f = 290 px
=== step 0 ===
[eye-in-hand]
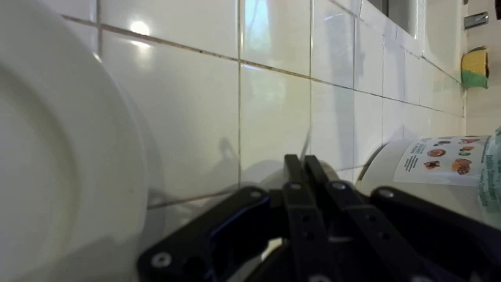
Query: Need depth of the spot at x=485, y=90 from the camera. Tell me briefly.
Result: Somewhere near 1061 mm.
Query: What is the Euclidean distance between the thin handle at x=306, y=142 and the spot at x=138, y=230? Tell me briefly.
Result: approx 214 mm
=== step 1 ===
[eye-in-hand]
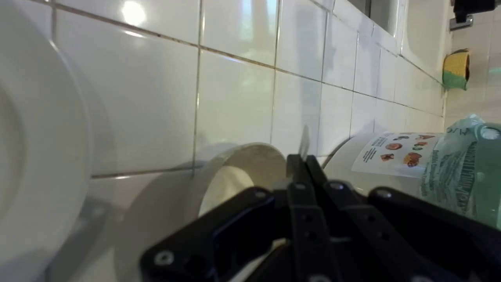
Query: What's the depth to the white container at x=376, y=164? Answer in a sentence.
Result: The white container at x=376, y=164 sits about 405 mm away.
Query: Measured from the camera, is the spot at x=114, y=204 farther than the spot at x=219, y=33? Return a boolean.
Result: false
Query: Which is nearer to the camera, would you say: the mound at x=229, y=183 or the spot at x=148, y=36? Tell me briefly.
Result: The spot at x=148, y=36, it seems.
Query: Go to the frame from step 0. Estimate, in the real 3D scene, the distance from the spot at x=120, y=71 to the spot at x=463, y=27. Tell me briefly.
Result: Close to 1265 mm.
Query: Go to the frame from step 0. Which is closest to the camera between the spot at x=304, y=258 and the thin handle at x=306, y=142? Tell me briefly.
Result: the spot at x=304, y=258
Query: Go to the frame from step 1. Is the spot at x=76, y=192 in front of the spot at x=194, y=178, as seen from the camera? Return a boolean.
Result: true
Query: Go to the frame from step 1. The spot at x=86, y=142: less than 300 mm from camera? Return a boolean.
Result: true
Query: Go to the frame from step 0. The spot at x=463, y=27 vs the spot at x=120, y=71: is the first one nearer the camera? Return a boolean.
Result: false
